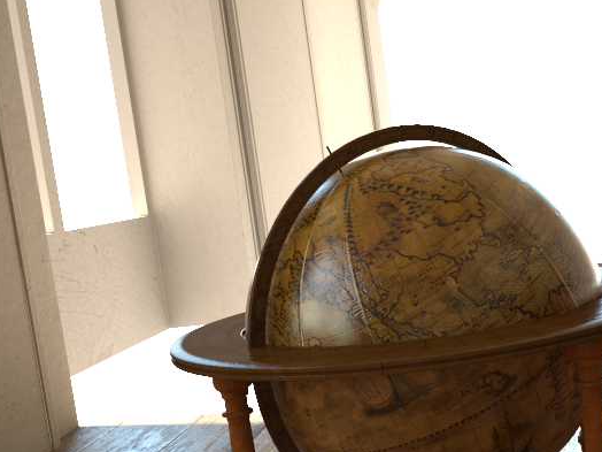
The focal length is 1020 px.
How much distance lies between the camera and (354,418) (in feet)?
7.19

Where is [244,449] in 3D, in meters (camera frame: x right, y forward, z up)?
(-0.13, 2.27, -0.50)

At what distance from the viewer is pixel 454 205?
2.23m

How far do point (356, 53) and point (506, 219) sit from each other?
1557 cm

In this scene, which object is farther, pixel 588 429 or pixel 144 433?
pixel 144 433

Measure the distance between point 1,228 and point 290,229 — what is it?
364cm

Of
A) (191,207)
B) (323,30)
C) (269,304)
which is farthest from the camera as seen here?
(323,30)

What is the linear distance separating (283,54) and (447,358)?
10.3 metres

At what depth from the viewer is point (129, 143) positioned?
1012 cm

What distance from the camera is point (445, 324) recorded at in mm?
2115

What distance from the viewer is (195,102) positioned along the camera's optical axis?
10.0 meters

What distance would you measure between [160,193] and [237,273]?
3.56 ft

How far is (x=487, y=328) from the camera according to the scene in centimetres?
212

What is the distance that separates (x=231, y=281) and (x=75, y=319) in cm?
203

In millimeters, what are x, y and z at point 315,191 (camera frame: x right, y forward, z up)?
(34, 2394, 80)

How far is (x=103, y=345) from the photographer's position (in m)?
8.85

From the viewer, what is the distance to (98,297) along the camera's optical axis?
29.1 feet

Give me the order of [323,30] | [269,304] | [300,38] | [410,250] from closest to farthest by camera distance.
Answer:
[410,250], [269,304], [300,38], [323,30]

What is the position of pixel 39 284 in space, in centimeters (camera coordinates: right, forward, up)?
(-153, 612, -35)

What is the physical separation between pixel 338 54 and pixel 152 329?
8902mm

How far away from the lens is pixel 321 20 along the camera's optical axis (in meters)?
17.6

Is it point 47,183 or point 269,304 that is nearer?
point 269,304

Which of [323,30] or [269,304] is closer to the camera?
[269,304]
